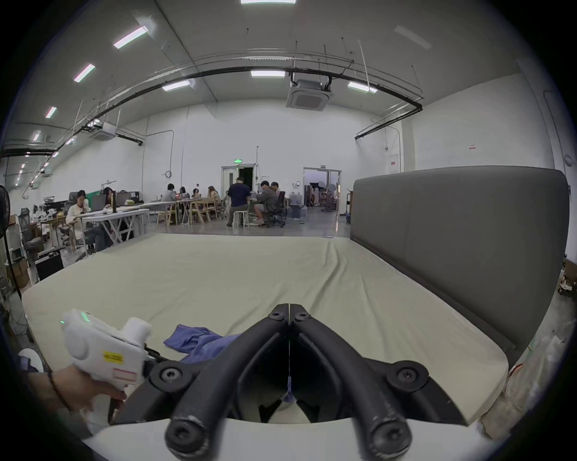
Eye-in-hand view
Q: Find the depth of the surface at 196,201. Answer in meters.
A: Around 4.455 meters
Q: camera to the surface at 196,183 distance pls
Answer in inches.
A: Around 261.3 inches
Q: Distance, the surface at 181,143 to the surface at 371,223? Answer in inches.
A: Around 330.1 inches
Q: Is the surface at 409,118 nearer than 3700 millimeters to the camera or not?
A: No
